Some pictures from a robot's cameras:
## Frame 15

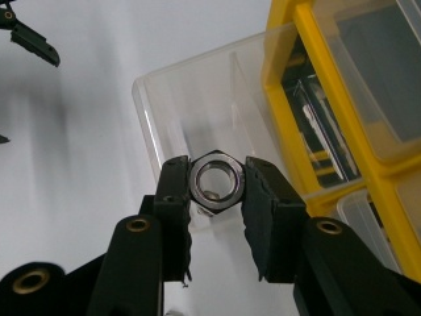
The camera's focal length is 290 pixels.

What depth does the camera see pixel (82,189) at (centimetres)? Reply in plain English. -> The picture puts pixel (82,189) at a depth of 28.4 cm.
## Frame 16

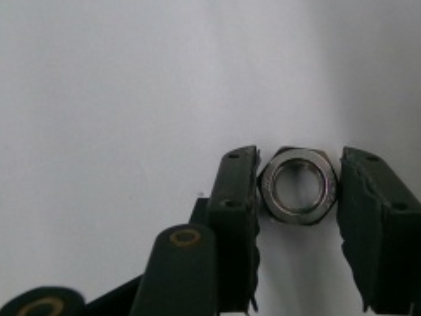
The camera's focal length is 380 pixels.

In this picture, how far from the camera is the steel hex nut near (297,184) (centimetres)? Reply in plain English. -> In camera coordinates, the steel hex nut near (297,184) has a depth of 9.5 cm.
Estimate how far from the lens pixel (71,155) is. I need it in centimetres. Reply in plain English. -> The z-distance from the camera to pixel (71,155) is 12.9 cm.
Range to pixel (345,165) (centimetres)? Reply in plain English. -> The camera is separated from pixel (345,165) by 8.5 cm.
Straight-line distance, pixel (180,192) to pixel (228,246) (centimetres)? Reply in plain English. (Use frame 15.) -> A straight line from pixel (180,192) to pixel (228,246) would be 19.8 cm long.
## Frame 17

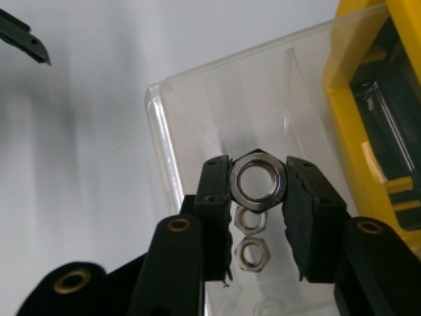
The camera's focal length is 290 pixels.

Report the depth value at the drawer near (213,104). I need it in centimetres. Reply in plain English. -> In camera coordinates, the drawer near (213,104) has a depth of 18.4 cm.
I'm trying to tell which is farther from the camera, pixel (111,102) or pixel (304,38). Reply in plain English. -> Comparing how far pixel (111,102) and pixel (304,38) are from the camera, the farther is pixel (111,102).
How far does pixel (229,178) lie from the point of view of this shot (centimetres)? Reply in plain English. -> Relative to the camera, pixel (229,178) sits at a depth of 10.2 cm.
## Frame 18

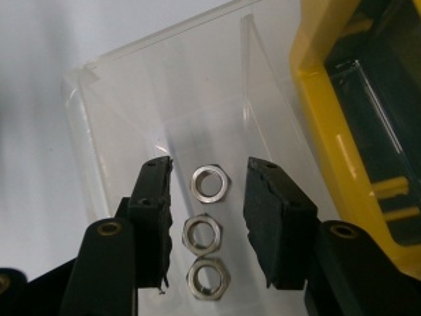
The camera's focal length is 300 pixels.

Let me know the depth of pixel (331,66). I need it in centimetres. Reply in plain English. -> Along the camera's viewing axis, pixel (331,66) is 16.9 cm out.
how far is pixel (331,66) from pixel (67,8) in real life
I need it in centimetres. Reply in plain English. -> In the real scene, pixel (67,8) and pixel (331,66) are separated by 21.1 cm, point to point.
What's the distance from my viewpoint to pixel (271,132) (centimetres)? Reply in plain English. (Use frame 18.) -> The range from the camera to pixel (271,132) is 19.1 cm.
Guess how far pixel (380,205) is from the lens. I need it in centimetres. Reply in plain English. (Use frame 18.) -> The camera is separated from pixel (380,205) by 16.3 cm.
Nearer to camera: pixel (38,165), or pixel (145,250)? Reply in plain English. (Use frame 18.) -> Of pixel (38,165) and pixel (145,250), nearest the camera position is pixel (145,250).
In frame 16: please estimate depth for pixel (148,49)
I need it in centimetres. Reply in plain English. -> Pixel (148,49) has a depth from the camera of 12.7 cm.
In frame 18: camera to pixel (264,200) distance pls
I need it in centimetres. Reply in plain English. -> The distance from the camera to pixel (264,200) is 8.8 cm.
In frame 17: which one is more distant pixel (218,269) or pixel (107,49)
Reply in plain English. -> Comparing pixel (218,269) with pixel (107,49), the object at greater depth is pixel (107,49).
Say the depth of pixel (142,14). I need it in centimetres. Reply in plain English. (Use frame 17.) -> Seen from the camera, pixel (142,14) lies at a depth of 28.6 cm.
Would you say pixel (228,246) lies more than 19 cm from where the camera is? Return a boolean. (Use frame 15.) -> true
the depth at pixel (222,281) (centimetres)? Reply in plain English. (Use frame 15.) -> Seen from the camera, pixel (222,281) lies at a depth of 25.5 cm.
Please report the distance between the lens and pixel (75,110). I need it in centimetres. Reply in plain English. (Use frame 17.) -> The z-distance from the camera to pixel (75,110) is 27.6 cm.
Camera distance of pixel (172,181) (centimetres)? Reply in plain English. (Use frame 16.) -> The depth of pixel (172,181) is 12.1 cm.
